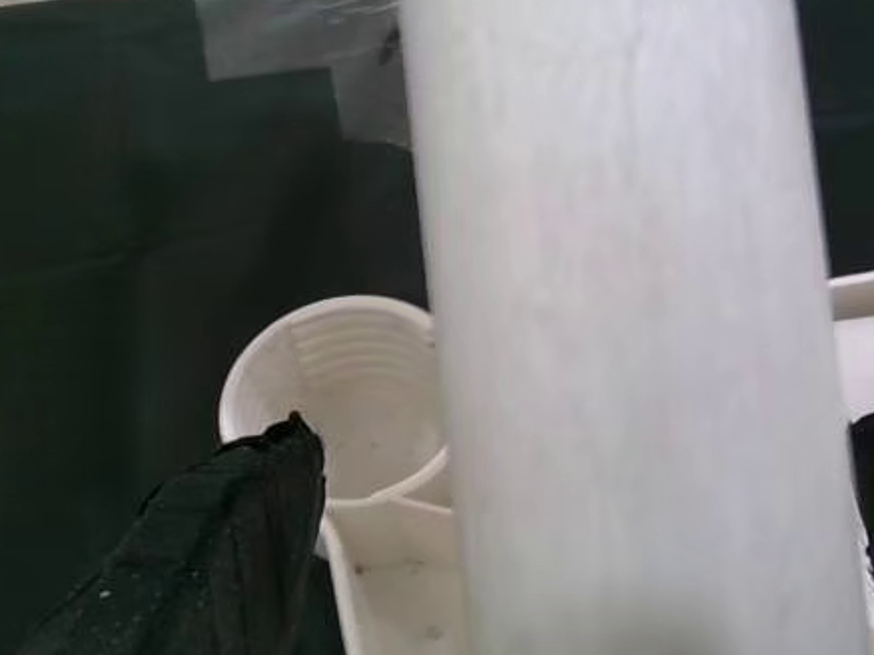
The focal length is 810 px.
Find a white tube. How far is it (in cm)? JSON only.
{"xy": [619, 190], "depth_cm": 5.7}
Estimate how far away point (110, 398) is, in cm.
28.8
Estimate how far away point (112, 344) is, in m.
0.302
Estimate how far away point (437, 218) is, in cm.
6.7
